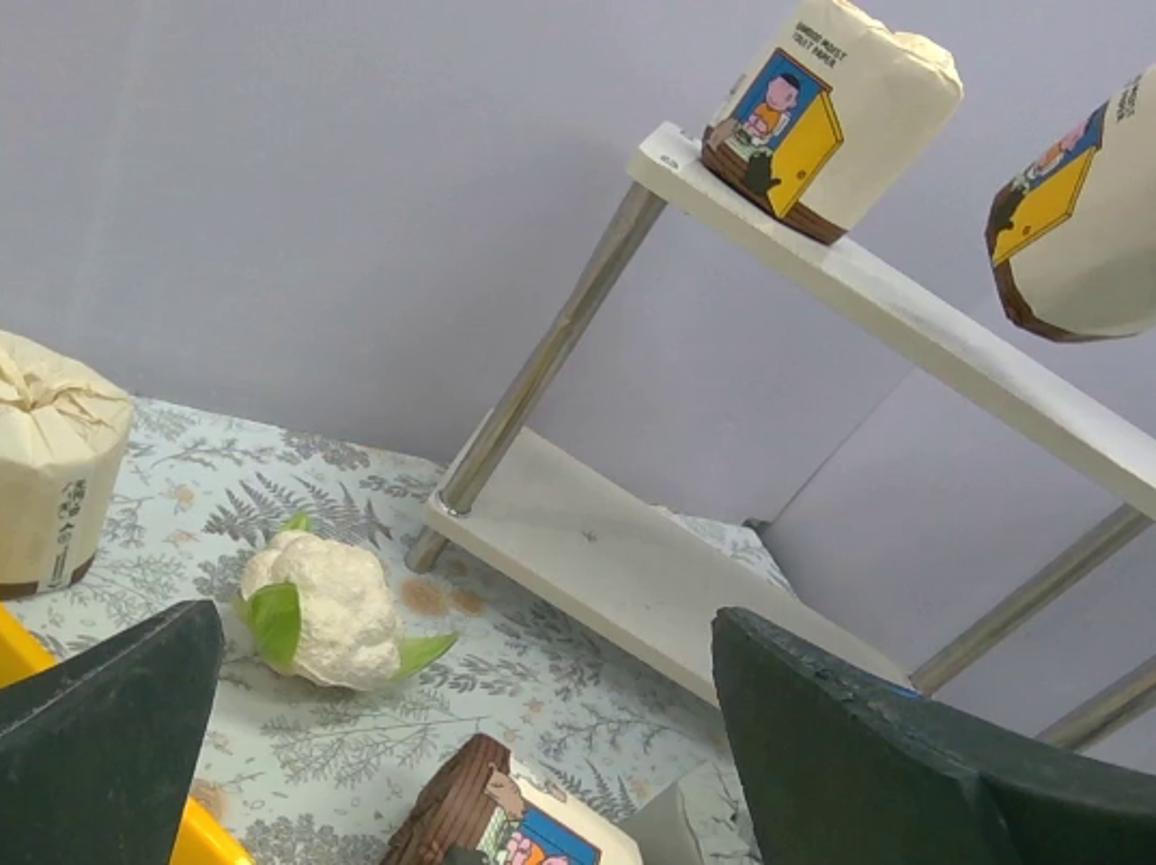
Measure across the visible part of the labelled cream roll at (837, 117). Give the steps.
Physical size ≈ 11.5 cm
Edge pixels: (753, 59), (907, 166)
Size in the image = √((907 - 753)² + (166 - 59)²) = 188 px
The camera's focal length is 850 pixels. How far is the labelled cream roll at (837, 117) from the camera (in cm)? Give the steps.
Depth = focal length × physical size / size in the image = 850 × 11.5 / 188 = 52.0 cm
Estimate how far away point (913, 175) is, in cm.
76.0
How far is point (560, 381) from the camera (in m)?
0.820
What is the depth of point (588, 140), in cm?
66.1
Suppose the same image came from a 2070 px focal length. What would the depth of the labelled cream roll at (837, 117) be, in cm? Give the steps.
Depth = focal length × physical size / size in the image = 2070 × 11.5 / 188 = 126.6 cm
